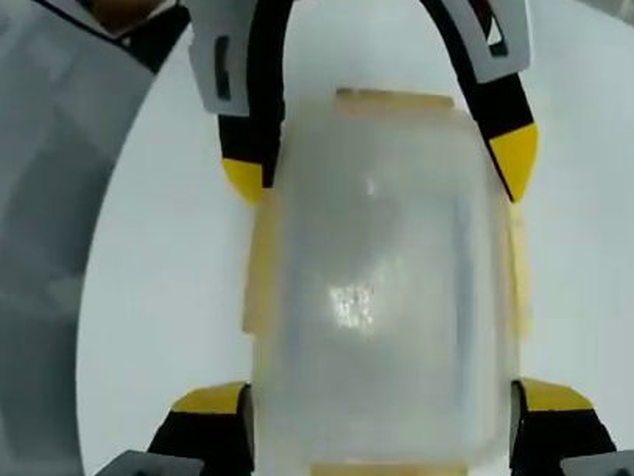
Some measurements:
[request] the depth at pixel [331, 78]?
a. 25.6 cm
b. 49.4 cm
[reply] a
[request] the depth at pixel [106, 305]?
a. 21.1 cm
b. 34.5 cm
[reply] a
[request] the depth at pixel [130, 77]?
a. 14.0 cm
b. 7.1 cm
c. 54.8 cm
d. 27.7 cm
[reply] d
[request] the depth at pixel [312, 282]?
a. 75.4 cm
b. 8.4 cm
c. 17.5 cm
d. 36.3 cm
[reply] c
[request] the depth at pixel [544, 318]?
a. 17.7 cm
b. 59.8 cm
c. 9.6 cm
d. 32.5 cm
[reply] a
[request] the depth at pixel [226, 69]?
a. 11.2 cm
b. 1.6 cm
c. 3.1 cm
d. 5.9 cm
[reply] a
